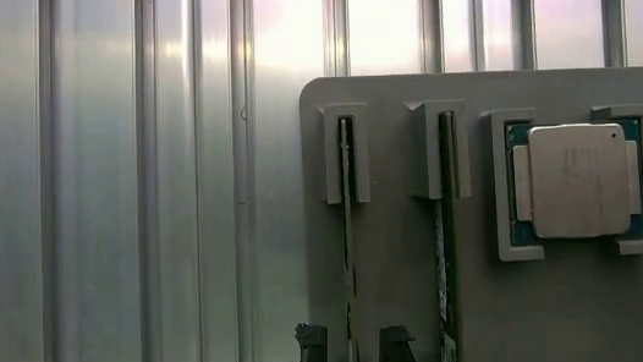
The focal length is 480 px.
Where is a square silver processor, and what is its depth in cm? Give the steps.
Location: (577, 185)
Edge pixels: (569, 125), (577, 237)
Apparent span = √((577 - 569)² + (237 - 125)²) = 112 px
Real span ≈ 4.3 cm
Depth = focal length · real span / apparent span = 480 · 4.3 / 112 = 18.4 cm
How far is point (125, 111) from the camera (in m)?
0.196
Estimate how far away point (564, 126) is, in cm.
18.2
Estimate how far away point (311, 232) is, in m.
0.193
